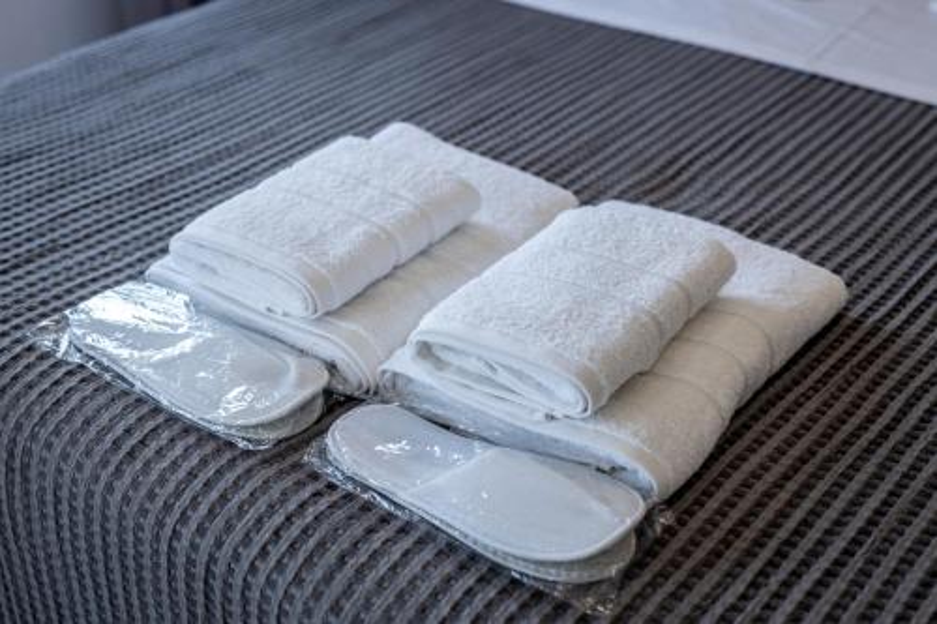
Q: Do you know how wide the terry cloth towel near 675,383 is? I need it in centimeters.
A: Around 23.6 cm.
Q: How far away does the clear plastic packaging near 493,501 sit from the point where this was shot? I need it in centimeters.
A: Around 146.6 cm.
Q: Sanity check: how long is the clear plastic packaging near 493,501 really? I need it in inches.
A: Around 10.6 in.
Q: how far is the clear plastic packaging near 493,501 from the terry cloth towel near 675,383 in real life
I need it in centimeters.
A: Around 19.9 cm.
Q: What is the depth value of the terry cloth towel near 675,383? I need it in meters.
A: Around 1.551 m.
